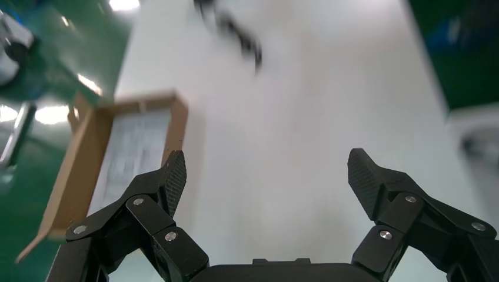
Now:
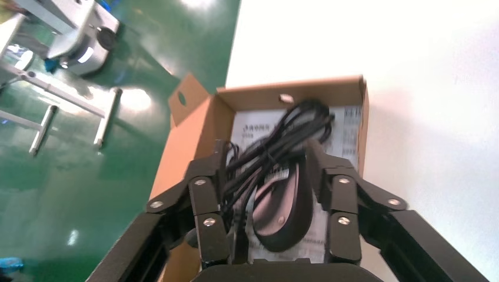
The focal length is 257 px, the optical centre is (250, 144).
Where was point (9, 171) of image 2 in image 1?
out of view
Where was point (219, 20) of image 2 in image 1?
hidden
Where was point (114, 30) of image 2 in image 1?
[27, 44]
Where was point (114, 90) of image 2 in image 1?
[27, 105]
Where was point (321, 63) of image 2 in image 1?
[170, 86]
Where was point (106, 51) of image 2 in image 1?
[16, 66]
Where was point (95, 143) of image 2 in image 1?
[1, 161]
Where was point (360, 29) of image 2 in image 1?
[193, 66]
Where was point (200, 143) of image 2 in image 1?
[84, 137]
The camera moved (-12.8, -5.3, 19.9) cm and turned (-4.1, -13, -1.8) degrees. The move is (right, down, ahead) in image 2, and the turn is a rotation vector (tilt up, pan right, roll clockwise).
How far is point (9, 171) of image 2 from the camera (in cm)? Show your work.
Match in image 1: out of view, so can't triangulate
Depth by eye ≈ 225.2 cm
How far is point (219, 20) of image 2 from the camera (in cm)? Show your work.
Match in image 1: hidden, so can't triangulate
Depth by eye ≈ 179.4 cm
